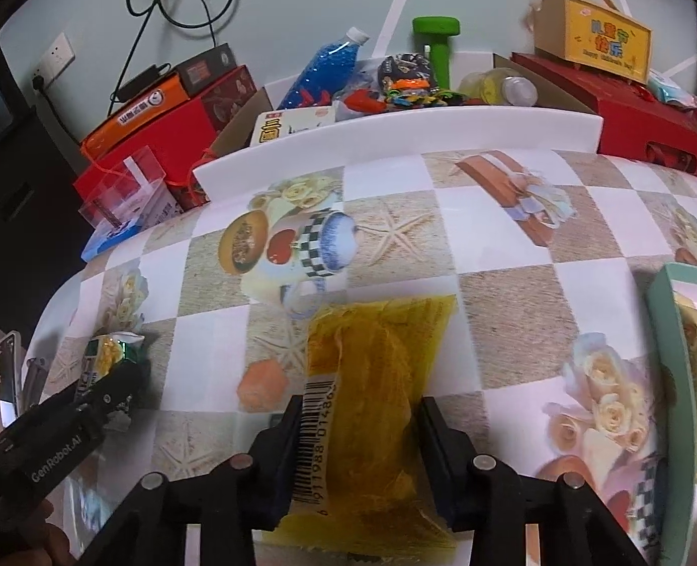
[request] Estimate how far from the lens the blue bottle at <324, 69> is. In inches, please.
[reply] 15.1 inches
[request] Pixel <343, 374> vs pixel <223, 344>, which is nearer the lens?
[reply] pixel <343, 374>
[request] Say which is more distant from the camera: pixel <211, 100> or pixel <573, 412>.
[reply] pixel <211, 100>
